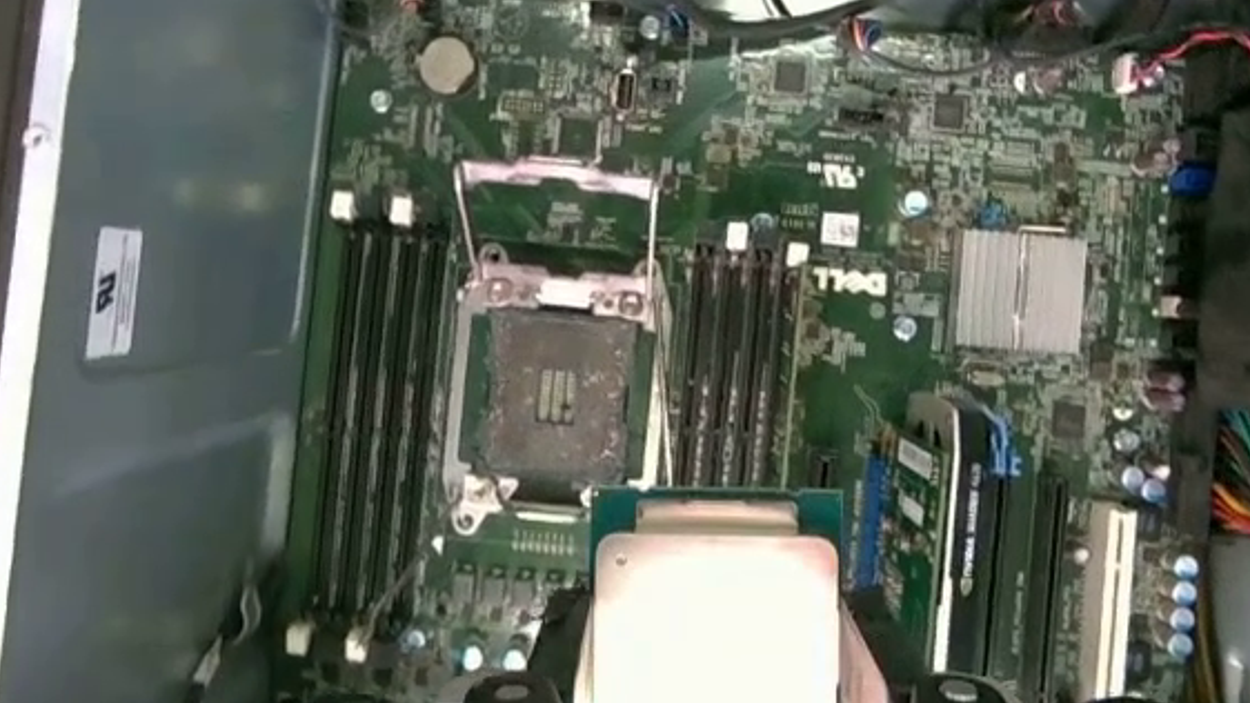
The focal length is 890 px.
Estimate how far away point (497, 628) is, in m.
0.31
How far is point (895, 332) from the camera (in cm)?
31.3
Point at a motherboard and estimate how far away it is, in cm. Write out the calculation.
Location: (548, 254)
Edge pixels: (311, 340), (1173, 404)
Span in the image = sqrt((1173 - 311)**2 + (404 - 340)**2) = 864 px
Physical span ~ 30.5 cm
Distance = focal length * physical span / span in the image = 890 * 30.5 / 864 = 31.4 cm
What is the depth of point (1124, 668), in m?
0.30
